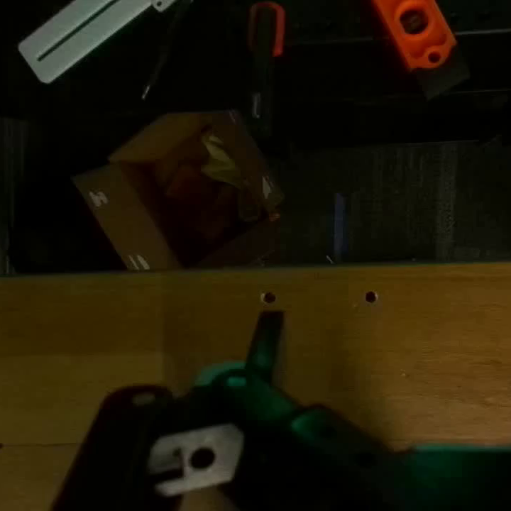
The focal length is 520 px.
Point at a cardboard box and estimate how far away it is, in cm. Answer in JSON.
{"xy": [182, 196], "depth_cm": 126.5}
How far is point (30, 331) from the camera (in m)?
0.429
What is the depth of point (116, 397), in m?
0.106
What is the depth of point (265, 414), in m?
0.102
